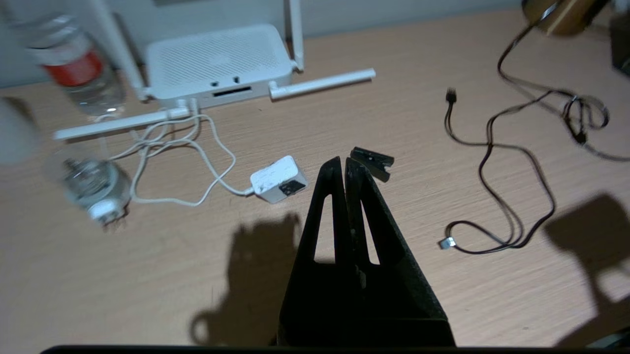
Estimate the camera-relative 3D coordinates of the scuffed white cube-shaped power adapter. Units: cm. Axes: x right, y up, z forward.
-4.3, 0.1, 37.8
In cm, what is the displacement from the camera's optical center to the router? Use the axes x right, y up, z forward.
-14.2, 17.8, 49.5
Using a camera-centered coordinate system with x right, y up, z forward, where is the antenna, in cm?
-24.8, 15.9, 42.1
